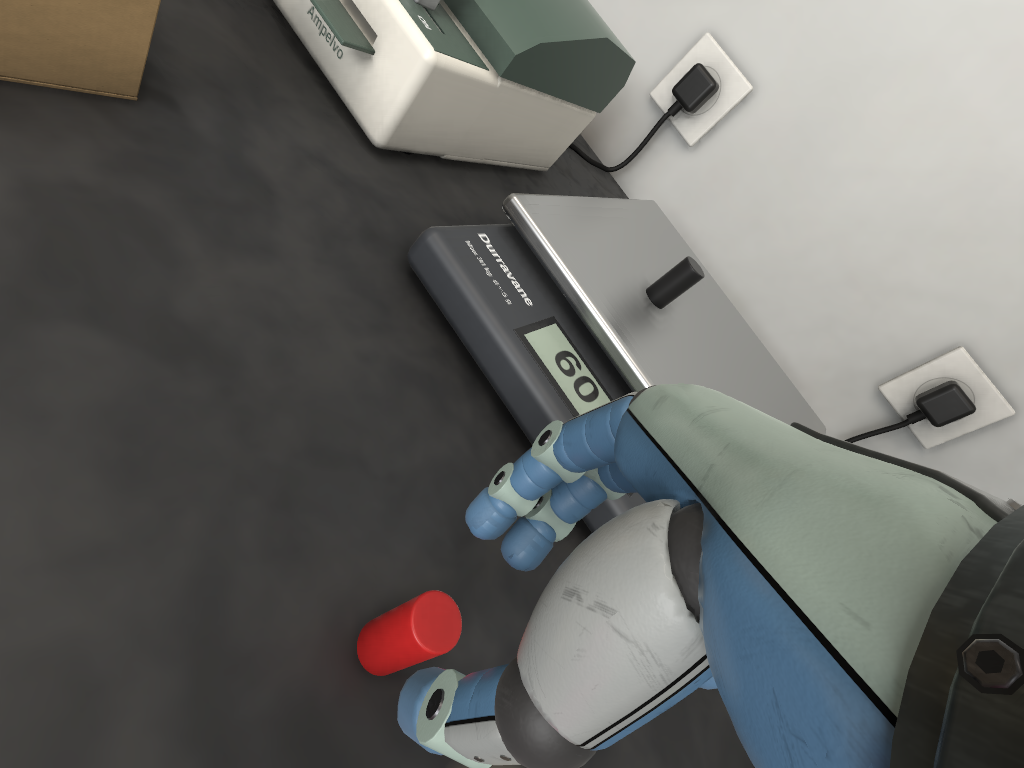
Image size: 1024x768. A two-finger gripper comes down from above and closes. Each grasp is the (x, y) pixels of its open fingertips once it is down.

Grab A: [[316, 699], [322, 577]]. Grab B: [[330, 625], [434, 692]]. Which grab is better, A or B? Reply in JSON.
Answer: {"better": "B", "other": "misses"}

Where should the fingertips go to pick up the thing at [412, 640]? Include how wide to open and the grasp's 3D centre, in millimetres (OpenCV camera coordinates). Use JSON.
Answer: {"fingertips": [[374, 581], [411, 705]], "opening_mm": 40, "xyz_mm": [-40, 86, 175]}

